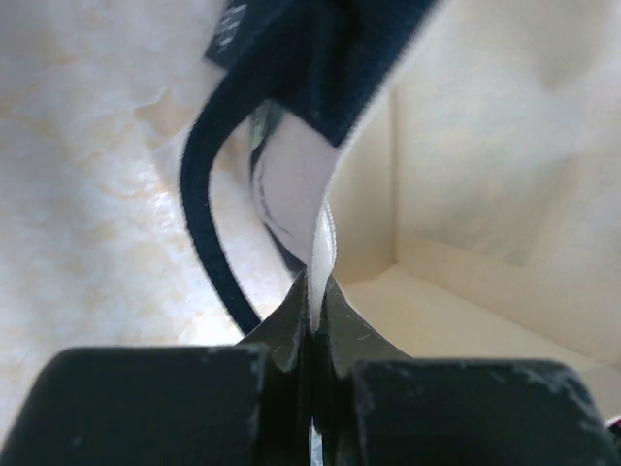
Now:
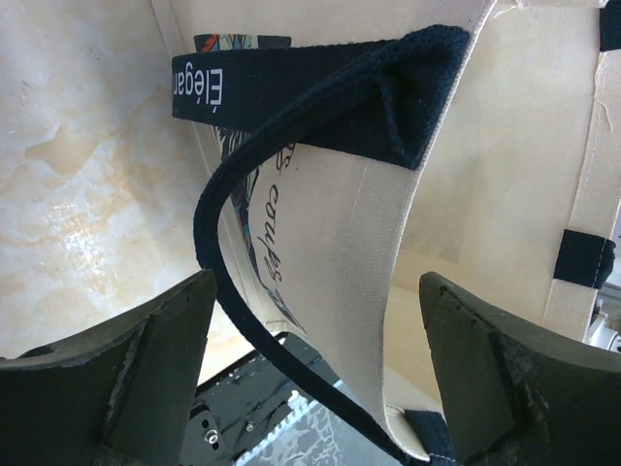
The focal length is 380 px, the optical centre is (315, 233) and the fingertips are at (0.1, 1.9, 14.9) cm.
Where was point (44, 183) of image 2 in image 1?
[144, 142]
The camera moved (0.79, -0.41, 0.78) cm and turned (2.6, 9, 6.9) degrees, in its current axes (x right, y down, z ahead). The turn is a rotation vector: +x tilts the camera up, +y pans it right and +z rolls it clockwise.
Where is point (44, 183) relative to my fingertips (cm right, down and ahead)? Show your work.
In image 1: (144, 142)
Lens distortion: small, but the point shifts too little to triangulate reliably
Depth ≈ 24.9 cm
Right of the camera ≈ -18.0 cm
Down from the camera ≈ -3.4 cm
Offset = (right, down, depth) - fingertips = (-18.0, -3.4, 24.9) - (0.1, 1.9, 14.9) = (-18.1, -5.3, 10.0) cm
If I closed now, would that point be between the fingertips? no
